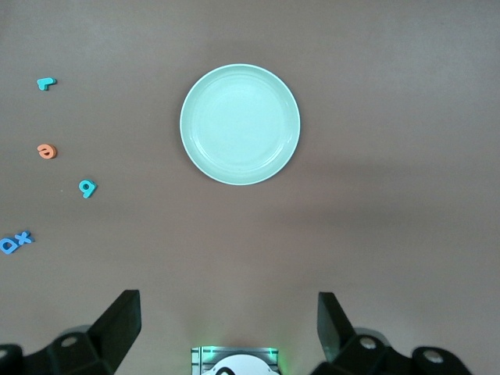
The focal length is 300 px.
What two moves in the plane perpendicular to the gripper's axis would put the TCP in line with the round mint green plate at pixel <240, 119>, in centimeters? left 1, up 14
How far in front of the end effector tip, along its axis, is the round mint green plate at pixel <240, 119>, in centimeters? 37
